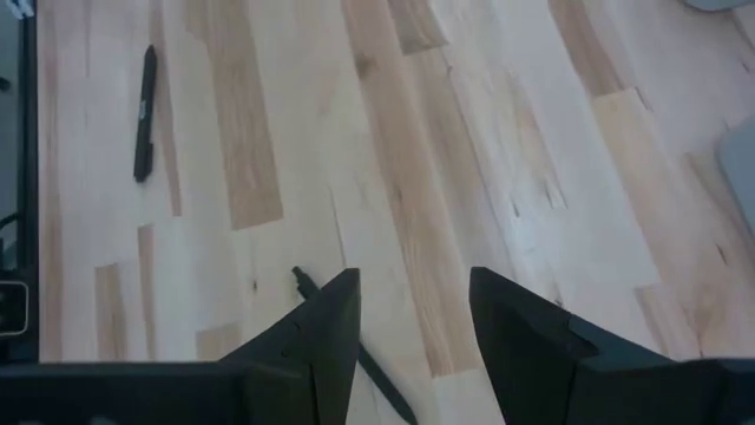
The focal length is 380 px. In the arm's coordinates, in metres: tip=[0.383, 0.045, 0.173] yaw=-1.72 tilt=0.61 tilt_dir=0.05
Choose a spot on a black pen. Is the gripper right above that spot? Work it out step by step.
Black pen: pixel (375, 372)
Spot straight below the gripper: (429, 297)
Error right in the image ≈ -0.041 m
Error up in the image ≈ -0.053 m
Image right, in the arm's axes = (cos(yaw), sin(yaw)) = (cos(-1.72), sin(-1.72)) = (-0.149, -0.989)
Image up, in the arm's axes = (-sin(yaw), cos(yaw)) = (0.989, -0.149)
Move = error right × image right + error up × image up = -0.041 × (-0.149, -0.989) + (-0.053) × (0.989, -0.149) = (-0.046, 0.048) m
Target = tip + move = (0.383, 0.045) + (-0.046, 0.048) = (0.337, 0.093) m
Distance to move = √((-0.046)² + 0.048²) = 0.066 m
Lined up (within 0.02 m)? 0.066 ≥ 0.02, so no
